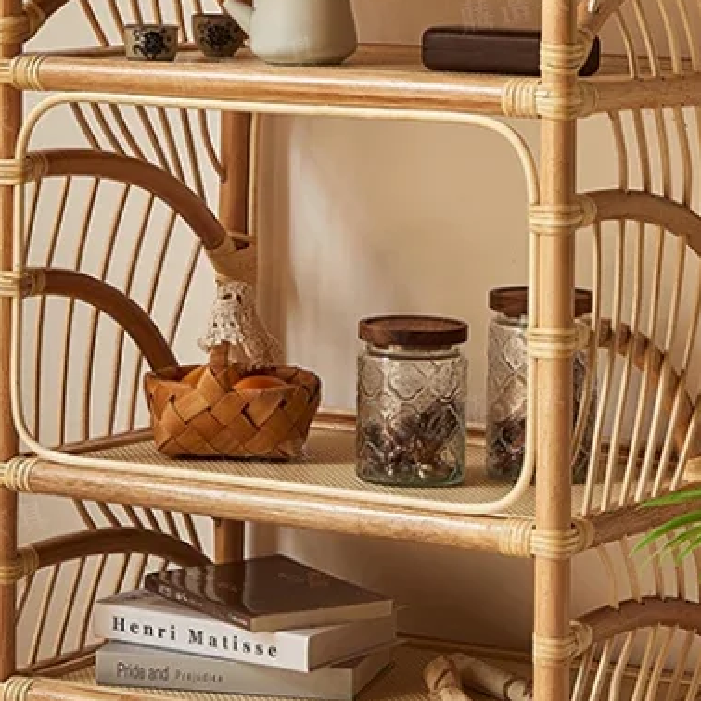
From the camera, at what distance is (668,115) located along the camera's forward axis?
2694 mm

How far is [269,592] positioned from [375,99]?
1.93ft

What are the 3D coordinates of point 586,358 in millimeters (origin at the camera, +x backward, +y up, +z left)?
(-2329, -8, -222)

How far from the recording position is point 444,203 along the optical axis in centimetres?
275

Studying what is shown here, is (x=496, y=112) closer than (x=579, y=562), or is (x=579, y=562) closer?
(x=496, y=112)

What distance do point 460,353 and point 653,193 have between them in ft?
0.85

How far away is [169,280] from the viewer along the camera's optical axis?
293cm

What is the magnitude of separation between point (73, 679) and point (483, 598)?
48cm

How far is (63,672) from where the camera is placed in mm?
2635

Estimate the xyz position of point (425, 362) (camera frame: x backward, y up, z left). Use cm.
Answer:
(-241, -1, -7)

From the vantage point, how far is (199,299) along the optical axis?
2.92 m

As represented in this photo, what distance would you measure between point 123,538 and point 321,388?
277 mm

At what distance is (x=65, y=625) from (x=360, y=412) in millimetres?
476

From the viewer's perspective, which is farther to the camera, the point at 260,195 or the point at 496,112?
the point at 260,195

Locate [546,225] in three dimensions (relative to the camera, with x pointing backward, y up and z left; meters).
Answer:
(-2.19, 0.11, -0.17)

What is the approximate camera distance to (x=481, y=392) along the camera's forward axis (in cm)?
278

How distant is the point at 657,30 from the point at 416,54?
26 centimetres

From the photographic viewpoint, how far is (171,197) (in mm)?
2724

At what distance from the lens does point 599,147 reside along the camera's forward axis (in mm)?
2663

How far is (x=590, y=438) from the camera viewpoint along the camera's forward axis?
256cm
